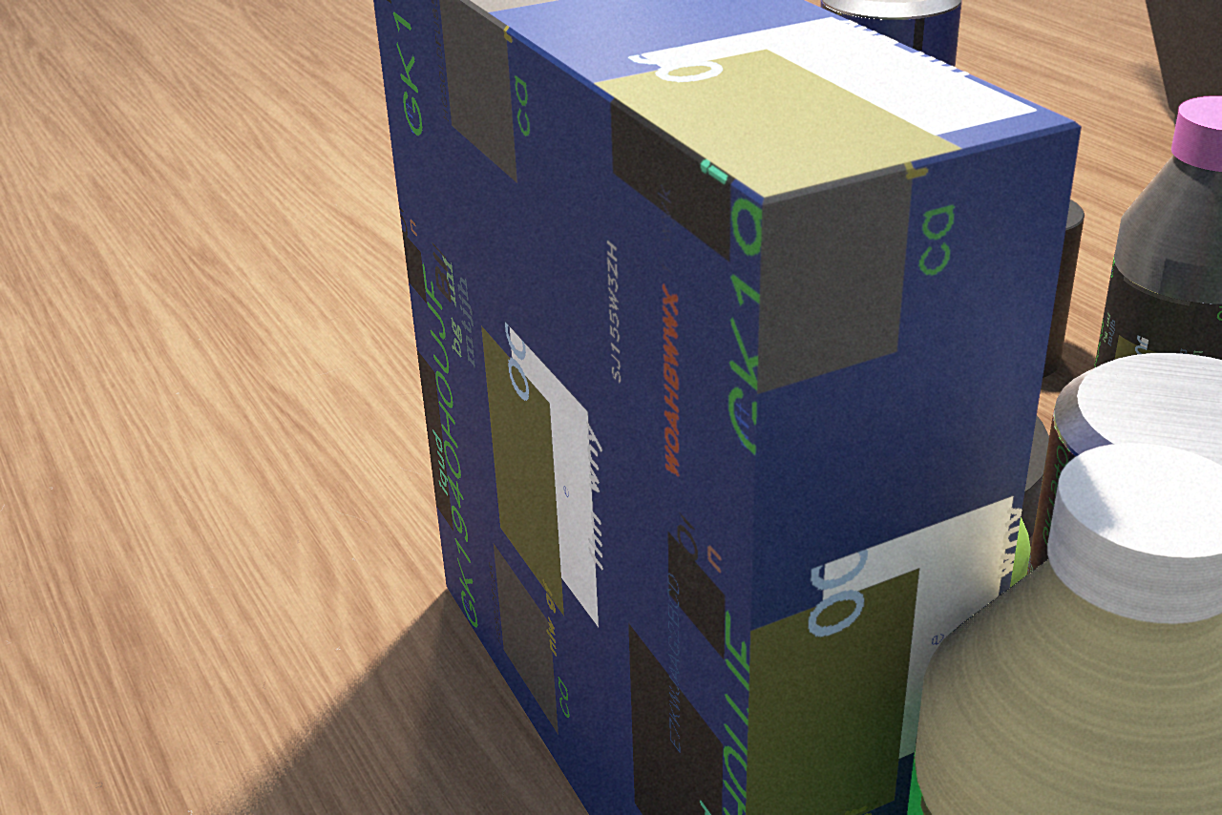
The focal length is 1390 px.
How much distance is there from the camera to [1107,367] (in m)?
0.292

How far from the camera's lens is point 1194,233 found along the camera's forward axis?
42.7cm

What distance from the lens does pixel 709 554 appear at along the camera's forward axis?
0.816 ft

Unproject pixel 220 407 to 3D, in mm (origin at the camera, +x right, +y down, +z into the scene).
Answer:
(-153, 0, 545)

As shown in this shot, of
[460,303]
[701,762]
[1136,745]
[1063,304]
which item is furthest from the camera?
[1063,304]

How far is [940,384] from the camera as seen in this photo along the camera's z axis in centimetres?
23.3

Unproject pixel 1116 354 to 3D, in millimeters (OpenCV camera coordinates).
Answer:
(167, -18, 461)

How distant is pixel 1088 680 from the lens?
22.0 cm

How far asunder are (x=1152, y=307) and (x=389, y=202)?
0.393m

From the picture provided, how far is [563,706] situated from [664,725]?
0.071m

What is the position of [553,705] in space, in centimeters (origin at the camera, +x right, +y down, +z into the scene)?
(-1.5, 7.9, 37.0)

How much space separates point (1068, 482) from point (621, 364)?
0.084 meters

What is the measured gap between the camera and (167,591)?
0.451 metres

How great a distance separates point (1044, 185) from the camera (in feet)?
0.729

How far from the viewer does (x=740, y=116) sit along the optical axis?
0.226m

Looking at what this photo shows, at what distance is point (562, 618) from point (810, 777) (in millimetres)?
89

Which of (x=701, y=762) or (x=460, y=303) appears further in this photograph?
(x=460, y=303)

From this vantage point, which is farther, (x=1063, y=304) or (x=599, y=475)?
(x=1063, y=304)

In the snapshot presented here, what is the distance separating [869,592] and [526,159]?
10.8 cm

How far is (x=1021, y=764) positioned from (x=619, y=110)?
126mm

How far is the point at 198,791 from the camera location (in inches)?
14.90

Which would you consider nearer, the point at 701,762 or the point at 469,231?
the point at 701,762

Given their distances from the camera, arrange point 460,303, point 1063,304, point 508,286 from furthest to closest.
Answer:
1. point 1063,304
2. point 460,303
3. point 508,286
